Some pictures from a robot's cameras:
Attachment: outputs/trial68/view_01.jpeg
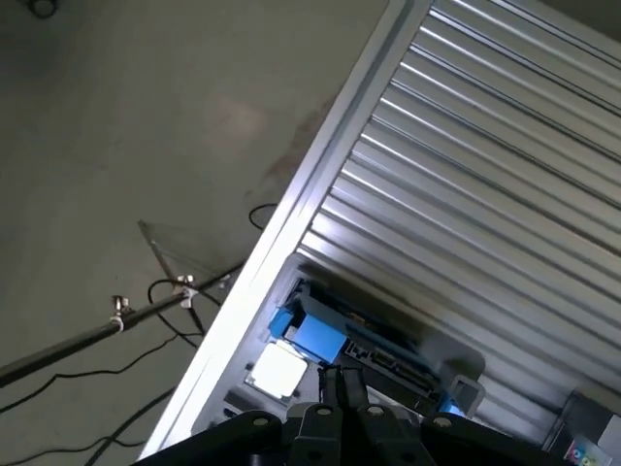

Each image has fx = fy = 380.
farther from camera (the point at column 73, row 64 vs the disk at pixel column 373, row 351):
The point at column 73, row 64
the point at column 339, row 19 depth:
4ft
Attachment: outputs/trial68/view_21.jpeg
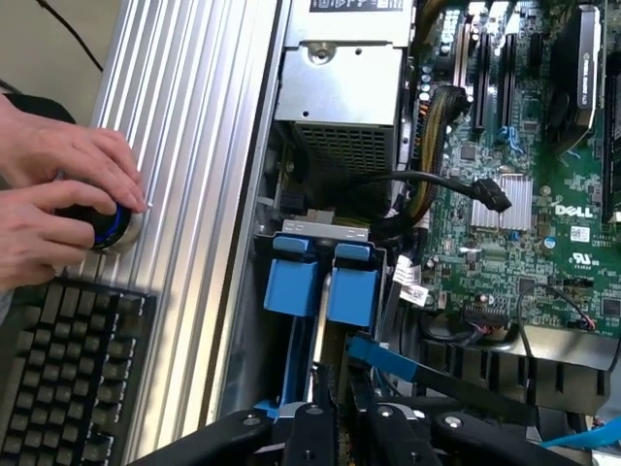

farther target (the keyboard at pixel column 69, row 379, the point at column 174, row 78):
The point at column 174, row 78
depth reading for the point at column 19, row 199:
1ft
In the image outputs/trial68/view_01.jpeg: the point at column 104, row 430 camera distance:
4ft
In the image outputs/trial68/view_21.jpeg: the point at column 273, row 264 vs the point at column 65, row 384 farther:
The point at column 65, row 384
